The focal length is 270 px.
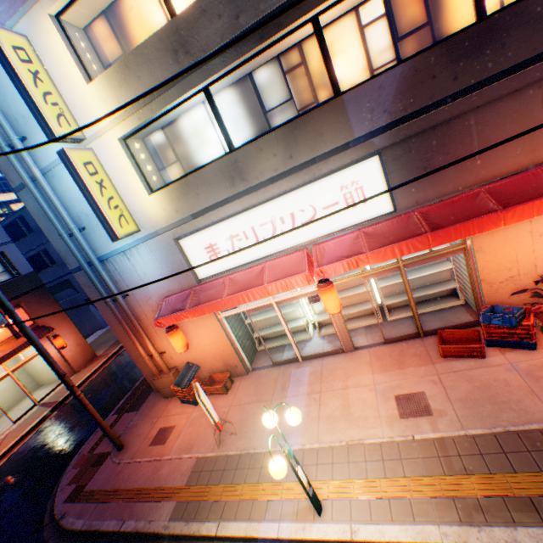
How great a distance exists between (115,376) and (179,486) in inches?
407

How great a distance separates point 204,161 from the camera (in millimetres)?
8172

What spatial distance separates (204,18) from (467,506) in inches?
411

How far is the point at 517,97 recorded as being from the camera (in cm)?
557

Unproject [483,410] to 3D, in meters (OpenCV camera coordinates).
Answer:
(4.28, 2.80, 5.49)

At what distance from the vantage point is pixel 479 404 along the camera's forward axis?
5.62 meters

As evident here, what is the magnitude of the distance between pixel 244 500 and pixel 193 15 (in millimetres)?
10559

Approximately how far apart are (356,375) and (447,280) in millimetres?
4403

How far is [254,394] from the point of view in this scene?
871cm

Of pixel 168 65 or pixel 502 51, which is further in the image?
pixel 168 65

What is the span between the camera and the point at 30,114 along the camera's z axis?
7633 millimetres

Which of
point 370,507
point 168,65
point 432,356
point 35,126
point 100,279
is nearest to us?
point 370,507

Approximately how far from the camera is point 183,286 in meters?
8.85

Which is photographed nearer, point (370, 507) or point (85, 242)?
point (370, 507)

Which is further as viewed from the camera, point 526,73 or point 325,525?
point 526,73

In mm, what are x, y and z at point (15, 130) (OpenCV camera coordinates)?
(-7453, -4116, 7910)

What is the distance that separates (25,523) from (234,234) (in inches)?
416

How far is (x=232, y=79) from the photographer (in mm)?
6887

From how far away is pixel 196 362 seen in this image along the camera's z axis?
10.1 m

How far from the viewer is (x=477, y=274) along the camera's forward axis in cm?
686

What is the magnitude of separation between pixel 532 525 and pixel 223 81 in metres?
10.1

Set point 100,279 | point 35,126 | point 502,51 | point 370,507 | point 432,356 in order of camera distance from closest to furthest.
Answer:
point 370,507 < point 502,51 < point 432,356 < point 35,126 < point 100,279

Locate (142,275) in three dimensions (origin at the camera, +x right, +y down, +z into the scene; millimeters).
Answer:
(-4304, 127, 9031)
